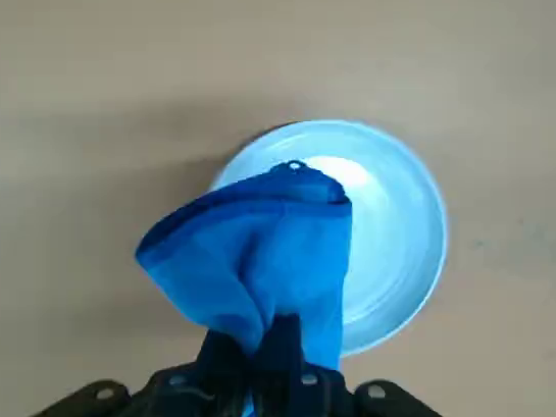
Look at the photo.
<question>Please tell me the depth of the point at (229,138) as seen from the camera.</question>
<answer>31.8 centimetres</answer>
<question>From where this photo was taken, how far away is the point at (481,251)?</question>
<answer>34.3 centimetres</answer>
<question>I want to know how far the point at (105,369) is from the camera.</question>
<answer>35.8 centimetres</answer>
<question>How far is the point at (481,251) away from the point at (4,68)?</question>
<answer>41.6 centimetres</answer>
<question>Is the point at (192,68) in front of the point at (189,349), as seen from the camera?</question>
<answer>yes</answer>
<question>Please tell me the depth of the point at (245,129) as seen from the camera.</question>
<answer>31.7 centimetres</answer>
